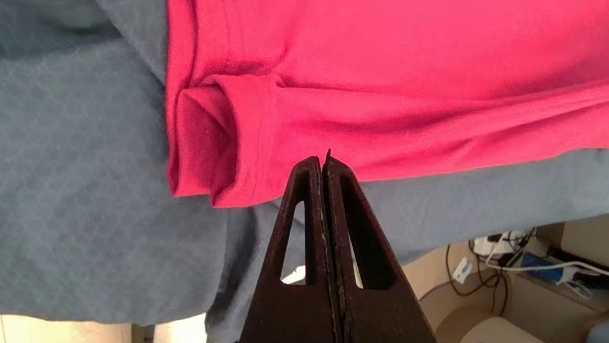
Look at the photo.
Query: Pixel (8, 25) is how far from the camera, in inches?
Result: about 5.6 inches
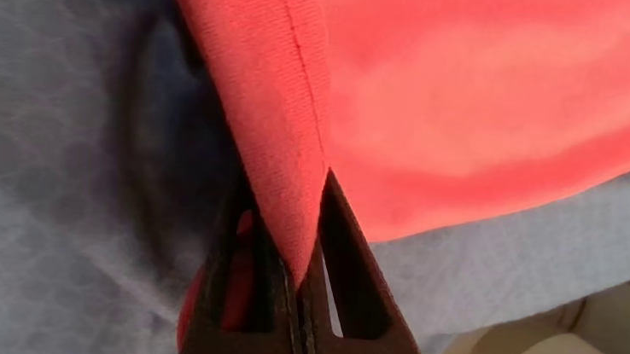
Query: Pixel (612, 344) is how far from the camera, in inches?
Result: about 55.6 inches
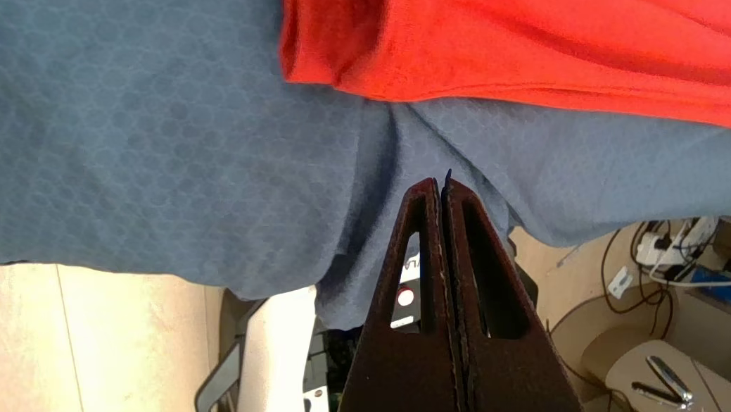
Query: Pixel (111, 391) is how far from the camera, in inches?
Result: about 30.9 inches
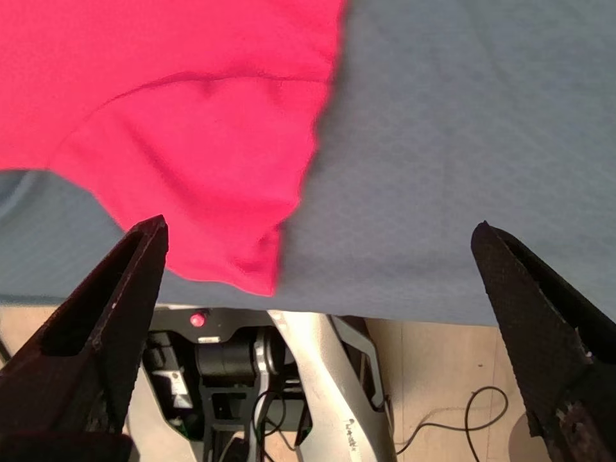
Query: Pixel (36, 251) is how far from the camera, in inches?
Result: about 12.6 inches
